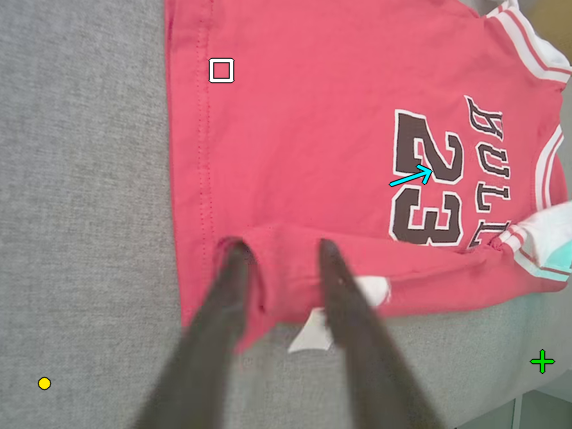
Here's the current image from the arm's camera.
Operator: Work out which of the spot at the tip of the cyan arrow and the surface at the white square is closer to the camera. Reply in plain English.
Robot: The surface at the white square is closest.
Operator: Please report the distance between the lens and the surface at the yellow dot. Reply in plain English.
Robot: Looks like 117 mm.
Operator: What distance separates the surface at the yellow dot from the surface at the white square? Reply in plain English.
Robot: I'd say 151 mm.
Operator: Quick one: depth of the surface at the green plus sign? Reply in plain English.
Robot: The surface at the green plus sign sits about 397 mm away.
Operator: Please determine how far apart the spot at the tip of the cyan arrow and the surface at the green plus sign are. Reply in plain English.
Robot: I'd say 369 mm.
